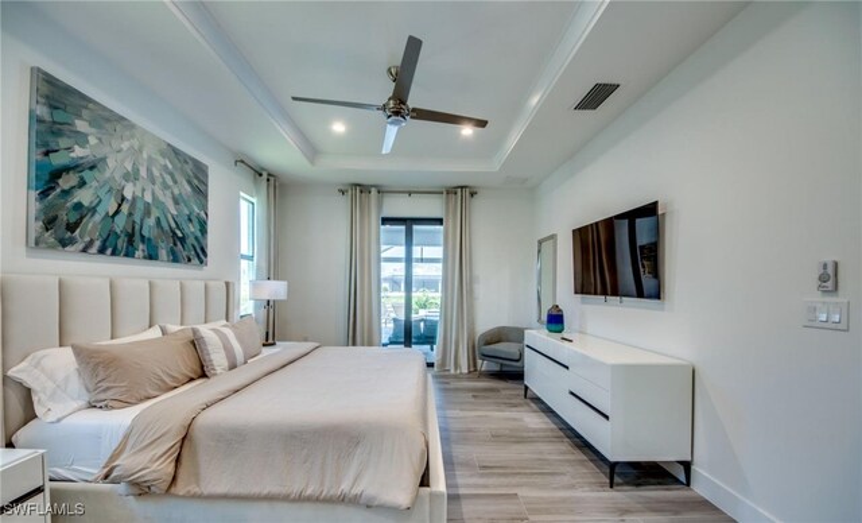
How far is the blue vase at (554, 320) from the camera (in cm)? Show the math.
Edges: (555, 304), (555, 333)
True span: about 29.8 cm
Span in pixels = 333 - 304 = 29 px
Focal length: about 360 px
Depth = focal length * true span / span in pixels = 360 * 29.8 / 29 = 369.9 cm
